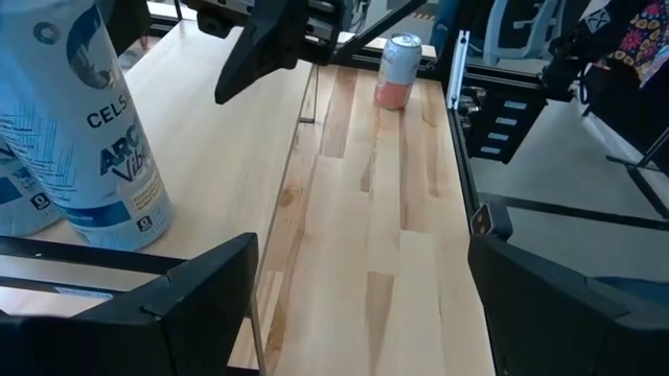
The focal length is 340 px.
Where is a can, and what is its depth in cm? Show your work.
Location: (402, 51)
Opposite edges: (388, 107), (407, 33)
Size in the image = √((407 - 388)² + (107 - 33)²) = 76 px
Real size ≈ 12.8 cm
Depth = focal length · real size / size in the image = 340 · 12.8 / 76 = 57.3 cm
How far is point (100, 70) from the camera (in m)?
0.15
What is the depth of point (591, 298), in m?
0.06
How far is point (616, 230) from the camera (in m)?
1.65
